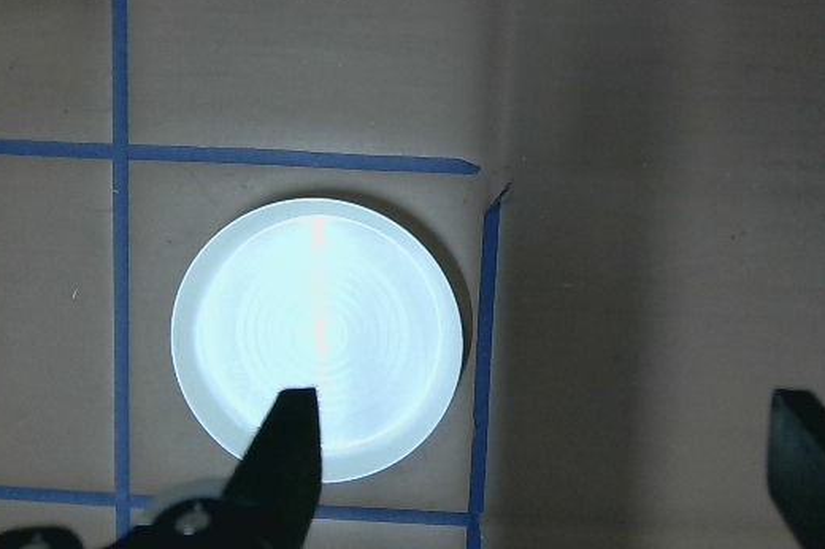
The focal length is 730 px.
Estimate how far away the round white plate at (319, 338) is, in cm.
46.0
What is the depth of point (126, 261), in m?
0.477
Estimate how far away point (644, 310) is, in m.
0.471
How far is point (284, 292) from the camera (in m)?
0.471
